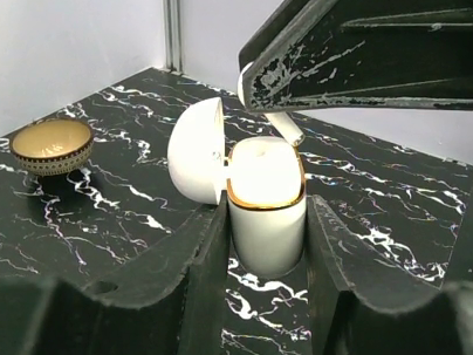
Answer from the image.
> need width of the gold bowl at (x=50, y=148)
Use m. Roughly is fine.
0.11 metres.
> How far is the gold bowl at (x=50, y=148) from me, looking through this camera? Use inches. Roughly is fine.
26 inches.
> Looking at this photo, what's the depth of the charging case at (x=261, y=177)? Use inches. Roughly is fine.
5 inches.
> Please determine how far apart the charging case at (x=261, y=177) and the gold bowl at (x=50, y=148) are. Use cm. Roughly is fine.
63 centimetres.
